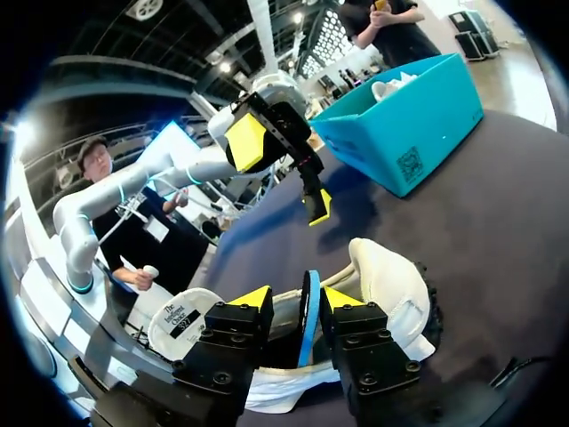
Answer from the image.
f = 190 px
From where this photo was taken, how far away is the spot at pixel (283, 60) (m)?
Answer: 5.220
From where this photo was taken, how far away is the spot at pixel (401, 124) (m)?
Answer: 0.199
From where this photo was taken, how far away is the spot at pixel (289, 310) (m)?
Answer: 0.141
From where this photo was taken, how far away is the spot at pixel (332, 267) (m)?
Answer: 0.270
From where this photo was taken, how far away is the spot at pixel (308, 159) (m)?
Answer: 0.231
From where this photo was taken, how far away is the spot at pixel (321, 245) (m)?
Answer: 0.324
